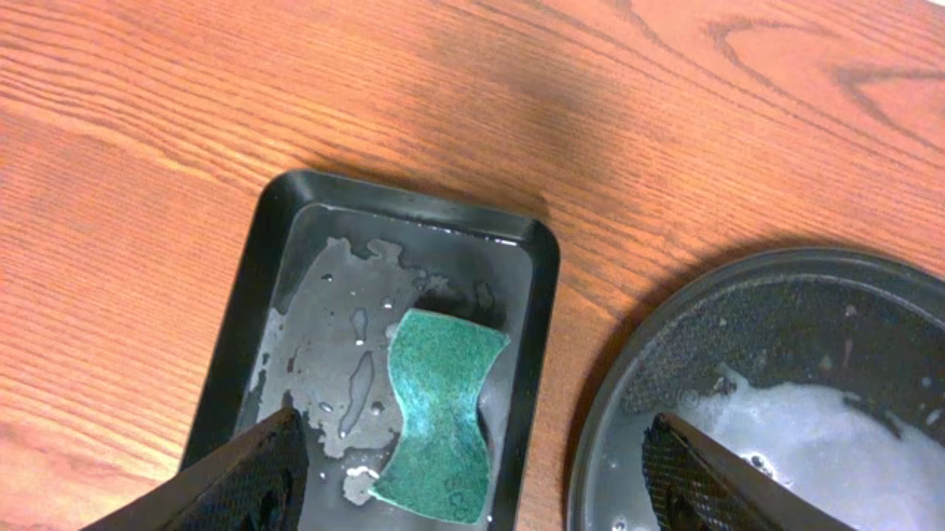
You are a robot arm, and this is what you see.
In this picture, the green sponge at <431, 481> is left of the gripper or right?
Left.
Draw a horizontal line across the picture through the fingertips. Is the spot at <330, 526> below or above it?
Below.
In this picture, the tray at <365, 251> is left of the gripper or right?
Left.
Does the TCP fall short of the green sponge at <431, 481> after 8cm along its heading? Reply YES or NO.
YES.
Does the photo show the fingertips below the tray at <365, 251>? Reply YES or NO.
YES.
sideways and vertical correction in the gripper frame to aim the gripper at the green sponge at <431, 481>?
Left 1.0in, down 6.2in.
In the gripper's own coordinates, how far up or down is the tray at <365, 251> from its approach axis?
Down 2.5in.
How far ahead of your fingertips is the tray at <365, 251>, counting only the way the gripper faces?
8.9in.
